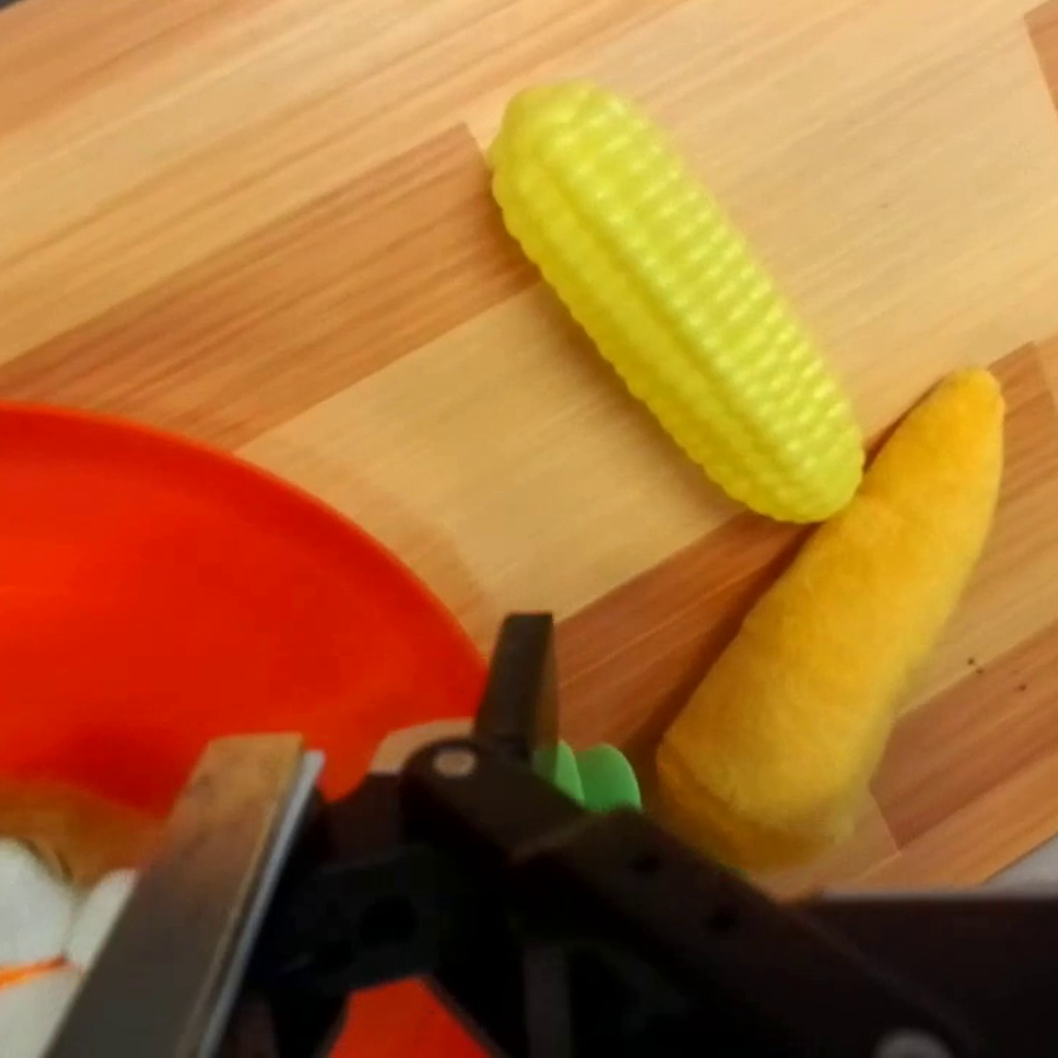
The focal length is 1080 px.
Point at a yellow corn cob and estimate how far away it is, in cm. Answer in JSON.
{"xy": [633, 244], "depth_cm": 17.5}
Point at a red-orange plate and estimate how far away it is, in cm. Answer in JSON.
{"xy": [43, 595], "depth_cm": 19.2}
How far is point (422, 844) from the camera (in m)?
0.110
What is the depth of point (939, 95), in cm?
21.2
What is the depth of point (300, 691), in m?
0.203
